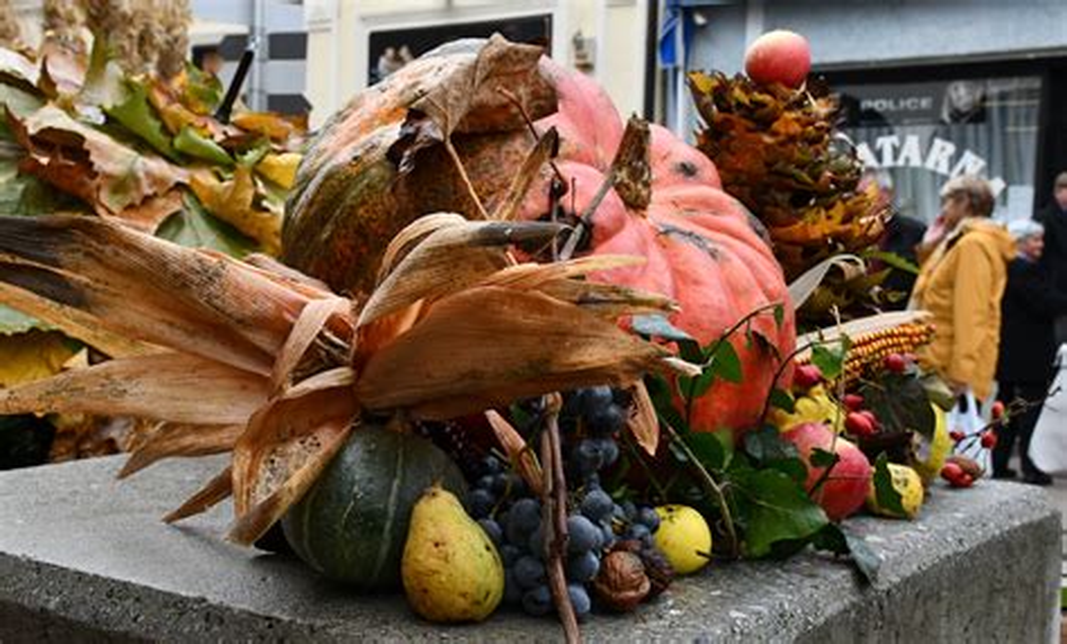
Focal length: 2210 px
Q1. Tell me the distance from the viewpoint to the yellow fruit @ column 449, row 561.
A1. ~1319 millimeters

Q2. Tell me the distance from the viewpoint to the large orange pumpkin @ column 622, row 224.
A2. ~1606 millimeters

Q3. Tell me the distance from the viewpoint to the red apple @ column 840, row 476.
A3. ~1633 millimeters

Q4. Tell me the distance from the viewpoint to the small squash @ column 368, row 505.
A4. ~1348 millimeters

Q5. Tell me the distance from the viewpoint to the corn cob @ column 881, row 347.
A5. ~1944 millimeters

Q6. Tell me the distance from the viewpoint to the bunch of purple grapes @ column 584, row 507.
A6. ~1370 millimeters

